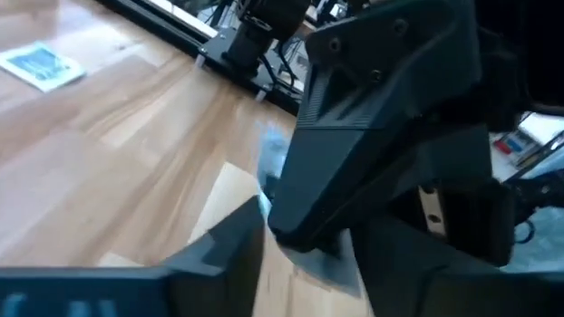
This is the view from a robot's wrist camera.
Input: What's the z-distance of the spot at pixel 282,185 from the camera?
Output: 3.4 in
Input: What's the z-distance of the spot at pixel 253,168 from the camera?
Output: 13.1 in
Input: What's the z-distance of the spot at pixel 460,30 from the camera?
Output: 3.2 in
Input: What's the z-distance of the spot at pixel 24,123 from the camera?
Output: 8.8 in
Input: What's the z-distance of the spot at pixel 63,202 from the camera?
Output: 7.7 in
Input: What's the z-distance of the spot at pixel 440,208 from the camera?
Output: 5.3 in
